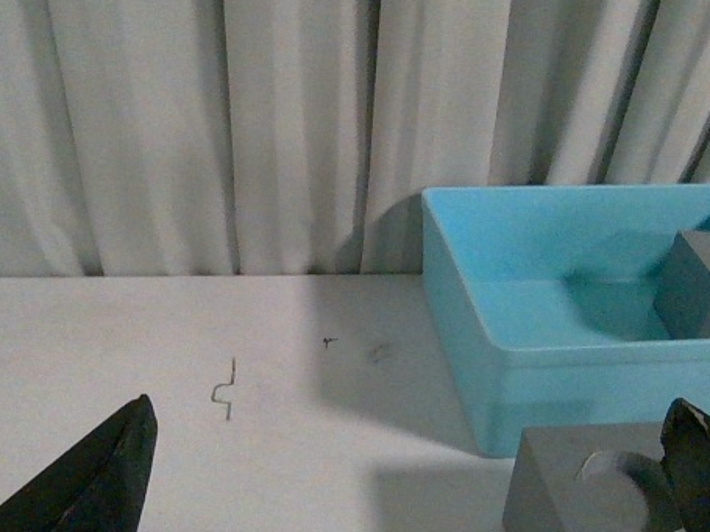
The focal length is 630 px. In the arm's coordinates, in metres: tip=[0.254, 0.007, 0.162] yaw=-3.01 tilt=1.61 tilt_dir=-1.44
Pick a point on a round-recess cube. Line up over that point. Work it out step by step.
Round-recess cube: at (590, 524)
Where the gripper would land: below the image
Offset right in the image: about 0.115 m
Offset up in the image: about 0.120 m
Image right, in the arm's axes = (cos(yaw), sin(yaw)) = (cos(-3.01), sin(-3.01)) = (-0.991, -0.131)
Image up, in the arm's axes = (-sin(yaw), cos(yaw)) = (0.131, -0.991)
Move = offset right * image right + offset up * image up = 0.115 * (-0.991, -0.131) + 0.120 * (0.131, -0.991) = (-0.098, -0.134) m
New position = tip + move = (0.254, 0.007) + (-0.098, -0.134) = (0.156, -0.127) m
Distance to move = sqrt((-0.098)^2 + (-0.134)^2) = 0.166 m
Already lined up (within 0.02 m)? 0.166 >= 0.02, so no
